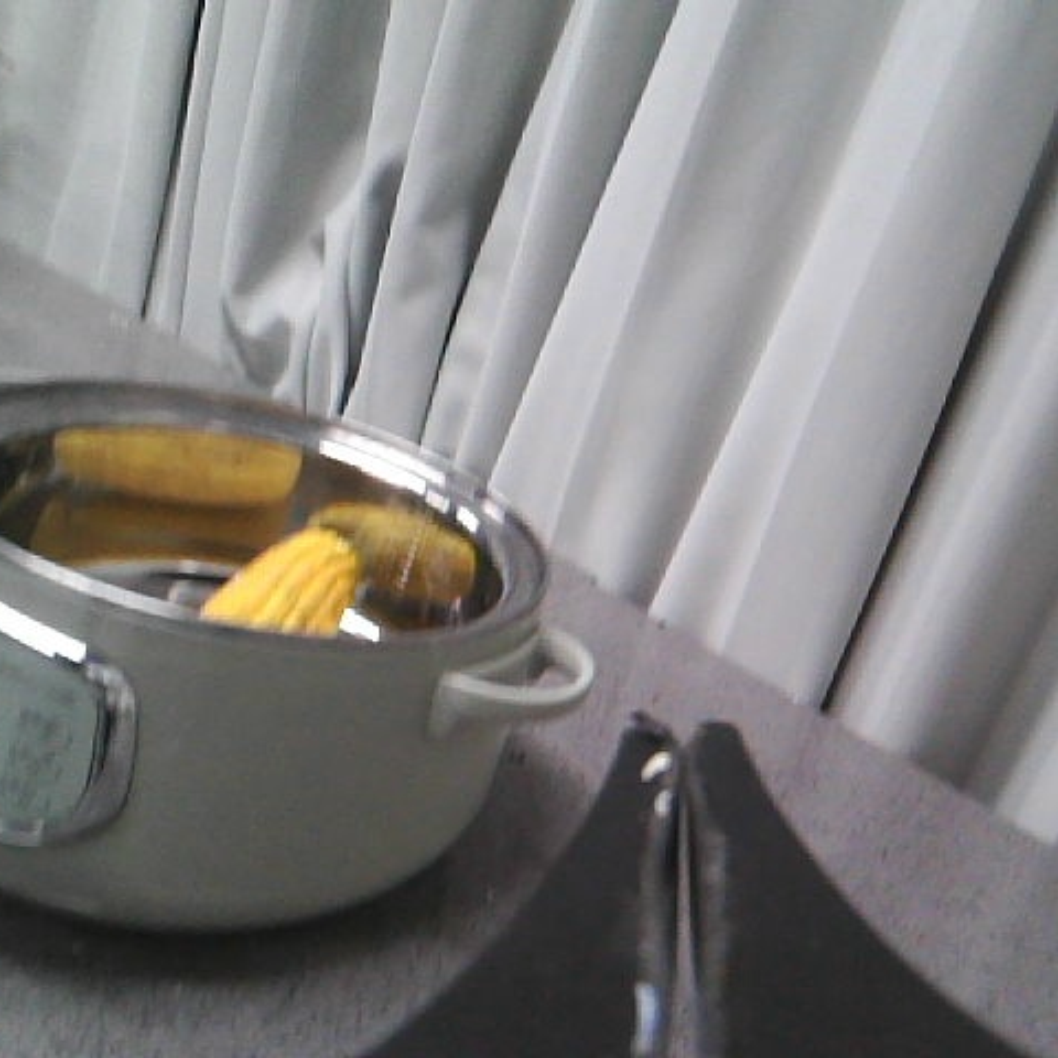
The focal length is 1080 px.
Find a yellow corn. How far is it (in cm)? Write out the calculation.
Location: (419, 560)
Opposite edges: (382, 591), (402, 507)
Size in pixels = √((402 - 382)² + (591 - 507)²) = 86 px
True size ≈ 4.2 cm
Depth = focal length · true size / size in pixels = 1080 · 4.2 / 86 = 52.7 cm
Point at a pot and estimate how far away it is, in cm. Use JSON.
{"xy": [179, 770], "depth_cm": 33.6}
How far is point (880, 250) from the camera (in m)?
0.691
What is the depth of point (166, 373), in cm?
93.9
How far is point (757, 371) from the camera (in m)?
0.771
